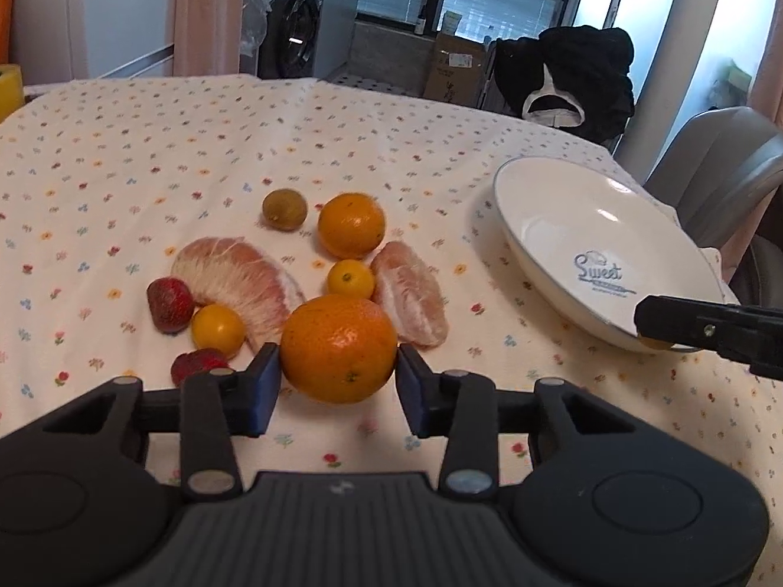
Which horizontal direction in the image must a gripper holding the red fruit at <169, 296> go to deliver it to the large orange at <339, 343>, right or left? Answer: Right
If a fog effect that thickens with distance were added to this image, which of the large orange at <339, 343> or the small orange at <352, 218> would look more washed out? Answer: The small orange
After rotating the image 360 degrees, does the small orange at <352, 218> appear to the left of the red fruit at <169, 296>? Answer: No
